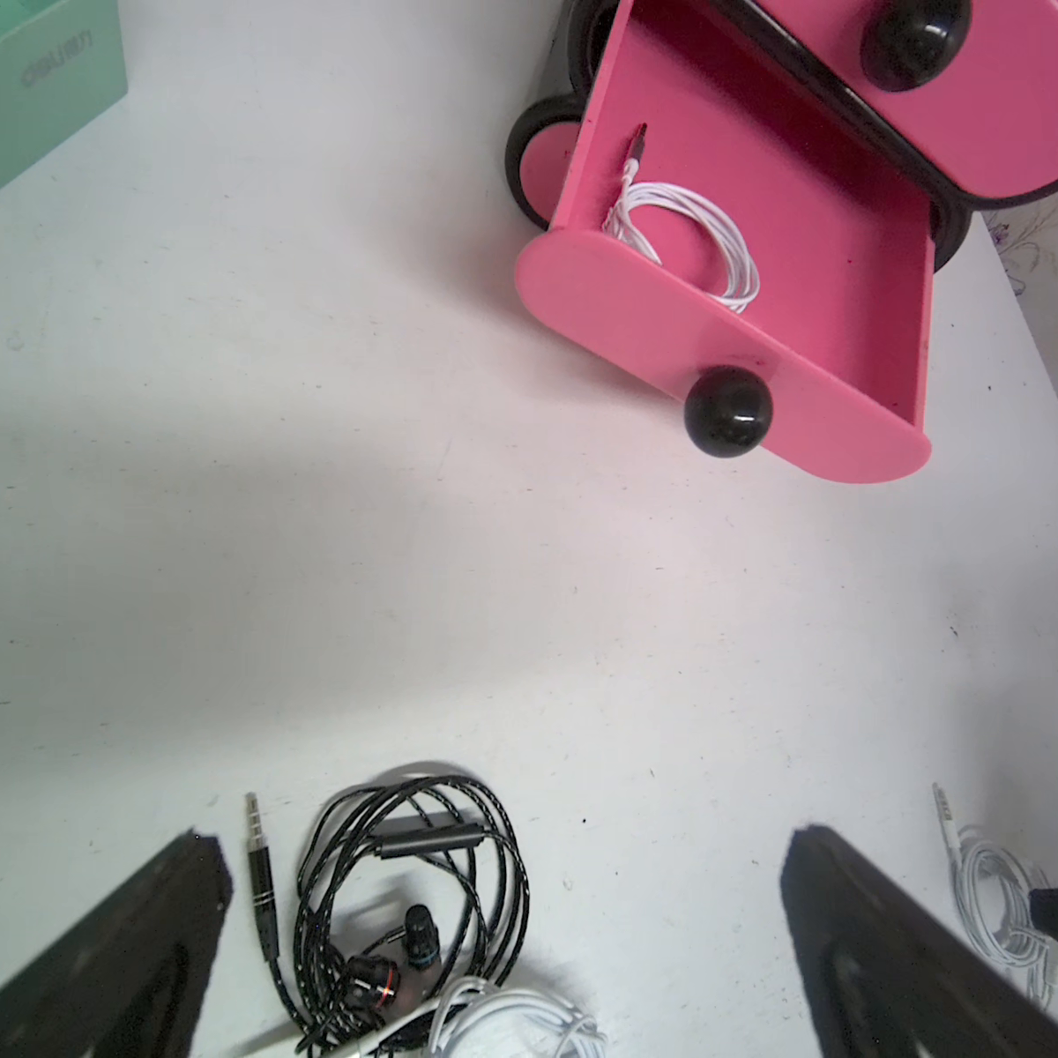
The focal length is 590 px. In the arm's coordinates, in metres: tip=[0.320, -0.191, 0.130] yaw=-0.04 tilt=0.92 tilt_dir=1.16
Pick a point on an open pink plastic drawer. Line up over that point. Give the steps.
Open pink plastic drawer: at (835, 266)
Going straight down, the gripper lands at: (353, 810)
Offset right in the picture ≈ 0.189 m
Offset up in the picture ≈ 0.220 m
Picture right, in the arm's axes = (cos(yaw), sin(yaw)) = (cos(-0.04), sin(-0.04)) = (0.999, -0.040)
Picture up, in the arm's axes = (-sin(yaw), cos(yaw)) = (0.040, 0.999)
Move = offset right · picture right + offset up · picture up = 0.189 · (0.999, -0.040) + 0.220 · (0.040, 0.999) = (0.198, 0.212) m
New position = tip + move = (0.320, -0.191) + (0.198, 0.212) = (0.518, 0.021) m
Length of the move = √(0.198² + 0.212²) = 0.290 m
Lined up already (within 0.02 m)? 0.290 ≥ 0.02, so no
